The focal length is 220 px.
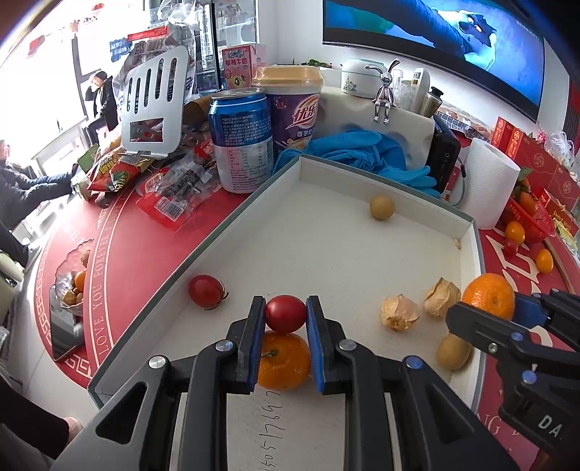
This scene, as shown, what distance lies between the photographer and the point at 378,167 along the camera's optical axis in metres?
0.229

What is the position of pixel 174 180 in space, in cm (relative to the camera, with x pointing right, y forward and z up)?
(-12.7, 22.6, 7.7)

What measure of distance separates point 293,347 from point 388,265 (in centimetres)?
11.3

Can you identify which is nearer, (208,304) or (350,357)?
(350,357)

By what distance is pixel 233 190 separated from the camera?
0.763ft

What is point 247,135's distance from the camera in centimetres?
18.9

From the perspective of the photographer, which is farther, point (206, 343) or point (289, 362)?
point (206, 343)

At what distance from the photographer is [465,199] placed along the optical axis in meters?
0.206

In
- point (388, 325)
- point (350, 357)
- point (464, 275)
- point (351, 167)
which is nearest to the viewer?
point (350, 357)

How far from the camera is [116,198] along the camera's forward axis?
0.260m

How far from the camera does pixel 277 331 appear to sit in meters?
0.110

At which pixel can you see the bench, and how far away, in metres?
(144, 236), 0.206 metres

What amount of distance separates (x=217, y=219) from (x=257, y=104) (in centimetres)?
12.1

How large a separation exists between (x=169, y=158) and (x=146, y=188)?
56 millimetres

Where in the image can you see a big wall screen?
[435, 32]

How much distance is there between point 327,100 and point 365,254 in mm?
196

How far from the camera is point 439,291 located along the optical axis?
130mm

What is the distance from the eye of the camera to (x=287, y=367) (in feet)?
0.325

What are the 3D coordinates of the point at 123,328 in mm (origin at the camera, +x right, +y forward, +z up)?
(-132, 138, -67)
